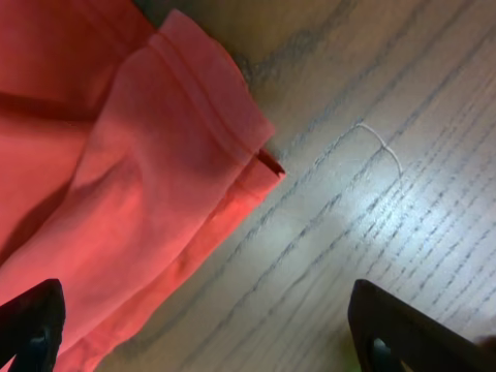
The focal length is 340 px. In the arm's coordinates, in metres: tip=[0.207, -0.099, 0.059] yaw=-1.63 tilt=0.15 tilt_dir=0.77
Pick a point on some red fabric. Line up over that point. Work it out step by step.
Red fabric: pixel (76, 169)
Where the gripper would land: (223, 205)
Offset right in the picture ≈ -0.075 m
Offset up in the picture ≈ 0.016 m
Picture right, in the arm's axes = (cos(yaw), sin(yaw)) = (cos(-1.63), sin(-1.63)) = (-0.059, -0.998)
Picture up, in the arm's axes = (-sin(yaw), cos(yaw)) = (0.998, -0.059)
Move = offset right × picture right + offset up × picture up = -0.075 × (-0.059, -0.998) + 0.016 × (0.998, -0.059) = (0.020, 0.074) m
New position = tip + move = (0.207, -0.099) + (0.020, 0.074) = (0.227, -0.025) m
Length of the move = √(0.020² + 0.074²) = 0.077 m
Already lined up (within 0.02 m)? 0.077 ≥ 0.02, so no
